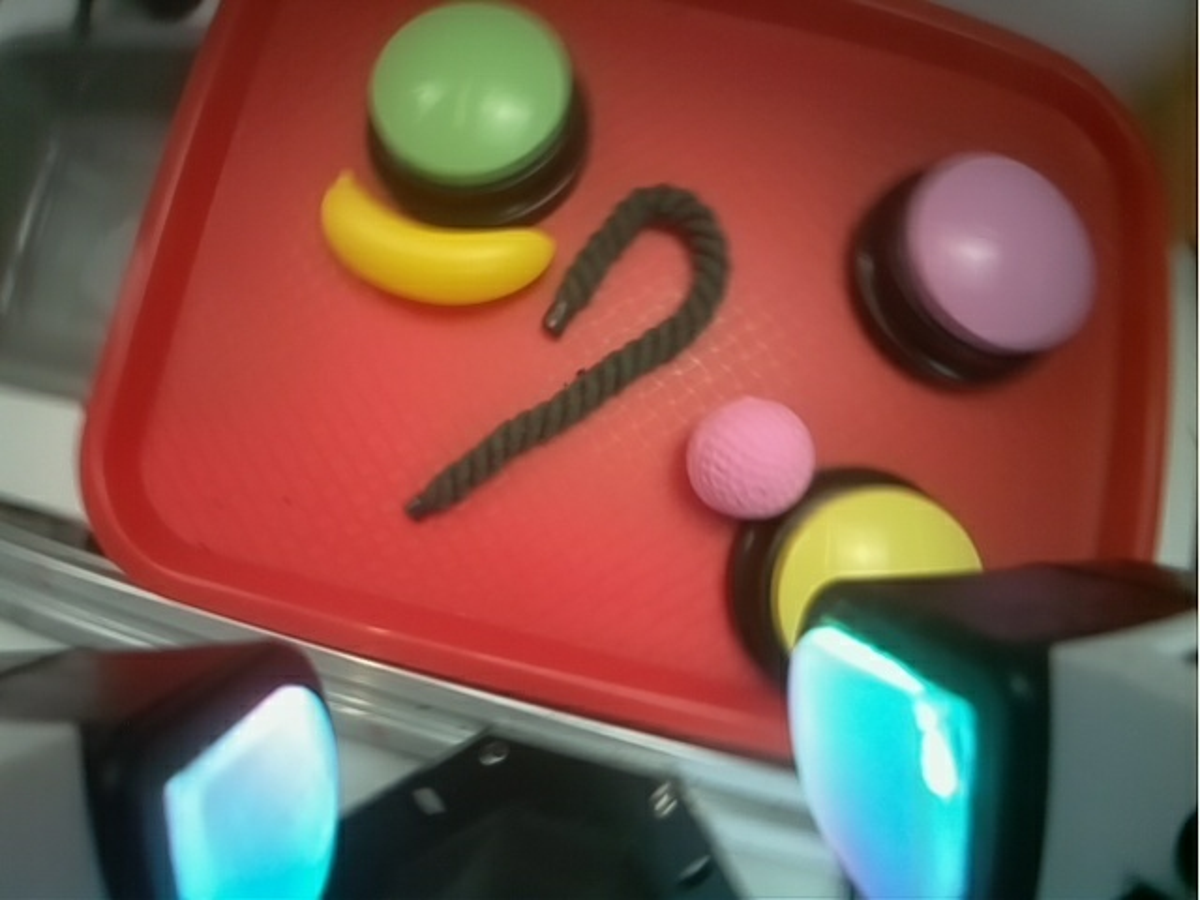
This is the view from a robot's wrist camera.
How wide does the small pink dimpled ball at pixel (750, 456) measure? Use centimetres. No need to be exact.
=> 4 centimetres
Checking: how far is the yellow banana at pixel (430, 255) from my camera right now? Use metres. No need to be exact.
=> 0.21 metres
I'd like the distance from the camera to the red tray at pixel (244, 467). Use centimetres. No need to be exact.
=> 23 centimetres
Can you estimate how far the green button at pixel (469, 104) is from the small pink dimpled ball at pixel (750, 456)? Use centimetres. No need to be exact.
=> 15 centimetres
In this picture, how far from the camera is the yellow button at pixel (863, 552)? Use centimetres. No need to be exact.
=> 20 centimetres
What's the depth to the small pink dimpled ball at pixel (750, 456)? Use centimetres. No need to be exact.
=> 20 centimetres
